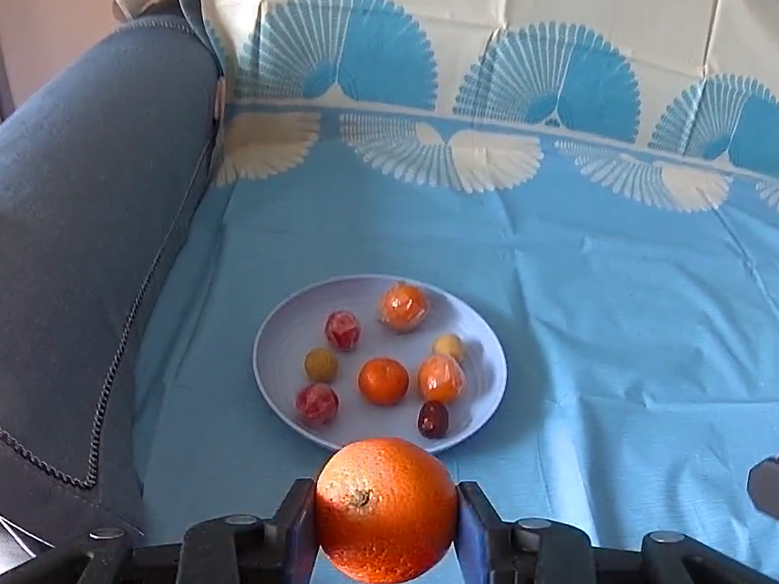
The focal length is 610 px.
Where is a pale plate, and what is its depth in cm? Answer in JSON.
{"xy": [482, 374], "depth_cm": 48.7}
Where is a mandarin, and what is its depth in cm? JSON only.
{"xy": [384, 380], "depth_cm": 45.6}
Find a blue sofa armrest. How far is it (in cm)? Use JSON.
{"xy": [81, 260], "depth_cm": 38.8}
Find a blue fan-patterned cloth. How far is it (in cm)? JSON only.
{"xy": [695, 358], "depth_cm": 53.7}
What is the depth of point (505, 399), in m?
0.490
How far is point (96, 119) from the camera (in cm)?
47.9
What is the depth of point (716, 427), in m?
0.478
